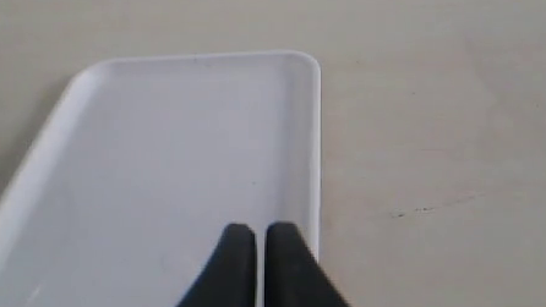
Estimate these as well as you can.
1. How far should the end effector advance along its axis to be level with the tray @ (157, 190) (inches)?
About 8.9 inches
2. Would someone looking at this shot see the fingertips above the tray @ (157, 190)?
No
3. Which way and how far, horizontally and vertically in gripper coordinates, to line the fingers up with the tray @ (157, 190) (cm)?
6.3 centimetres left and 10.4 centimetres down
